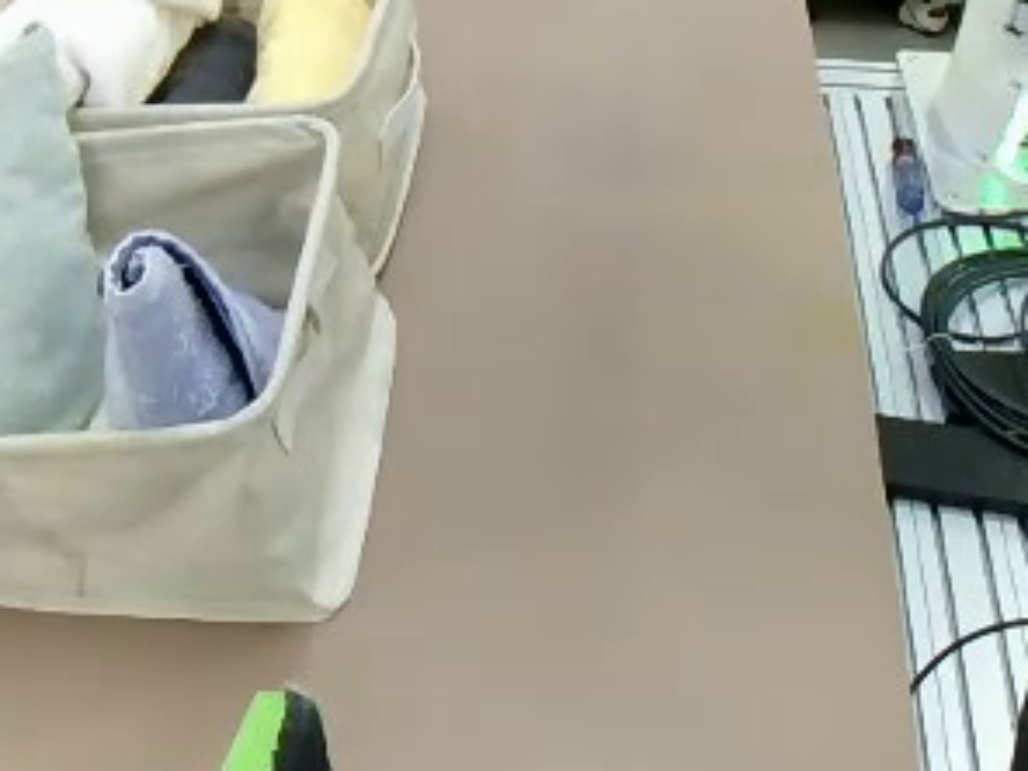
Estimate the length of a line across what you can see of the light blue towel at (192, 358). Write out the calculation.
Actual size ≈ 7.0 cm
Opposite edges: (192, 248), (192, 421)
Apparent size = 421 - 248 = 173 px
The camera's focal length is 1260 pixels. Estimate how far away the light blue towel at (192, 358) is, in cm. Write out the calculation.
Distance = focal length × actual size / apparent size = 1260 × 7.0 / 173 = 51.0 cm
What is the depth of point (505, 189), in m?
0.796
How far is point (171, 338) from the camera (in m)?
0.459
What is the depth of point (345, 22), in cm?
76.3
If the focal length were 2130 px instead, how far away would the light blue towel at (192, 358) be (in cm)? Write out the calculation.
Distance = focal length × actual size / apparent size = 2130 × 7.0 / 173 = 86.2 cm
